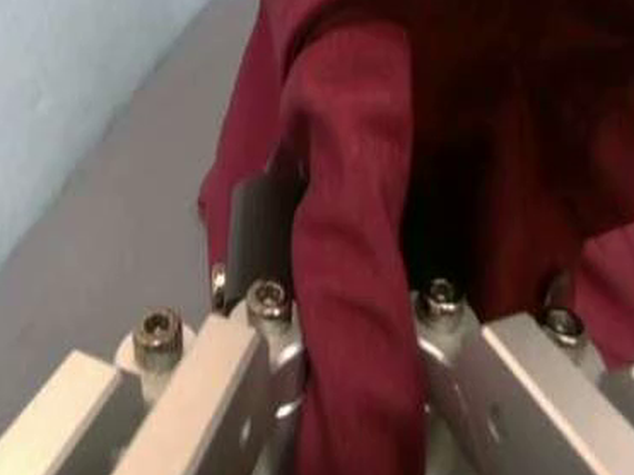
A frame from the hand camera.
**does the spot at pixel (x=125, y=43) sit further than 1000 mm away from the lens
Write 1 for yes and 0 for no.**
0

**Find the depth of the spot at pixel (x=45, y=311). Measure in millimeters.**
505

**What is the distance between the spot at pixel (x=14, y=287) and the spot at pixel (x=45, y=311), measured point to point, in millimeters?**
50

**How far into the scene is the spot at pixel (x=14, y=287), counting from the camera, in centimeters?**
52.5

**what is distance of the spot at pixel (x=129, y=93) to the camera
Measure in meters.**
0.657

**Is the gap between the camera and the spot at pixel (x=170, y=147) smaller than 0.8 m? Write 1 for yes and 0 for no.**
1

